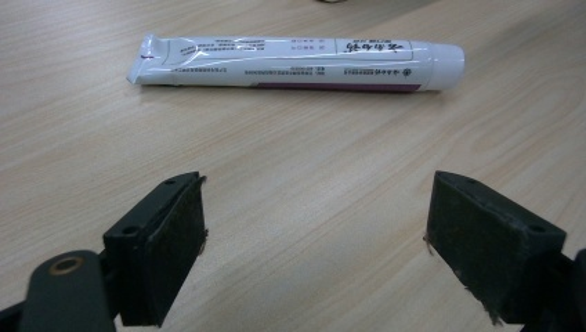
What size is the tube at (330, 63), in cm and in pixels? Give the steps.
Real size ~ 20.0 cm
Edges: (136, 59), (464, 66)
Apparent size = sqrt((464 - 136)**2 + (66 - 59)**2) = 328 px
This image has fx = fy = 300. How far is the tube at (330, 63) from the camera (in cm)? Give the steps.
Distance = focal length * real size / apparent size = 300 * 20.0 / 328 = 18.3 cm
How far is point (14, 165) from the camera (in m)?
0.142
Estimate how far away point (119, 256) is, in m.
0.063
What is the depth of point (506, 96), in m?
0.206
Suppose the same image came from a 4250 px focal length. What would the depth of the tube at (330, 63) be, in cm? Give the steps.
Distance = focal length * real size / apparent size = 4250 * 20.0 / 328 = 259.1 cm
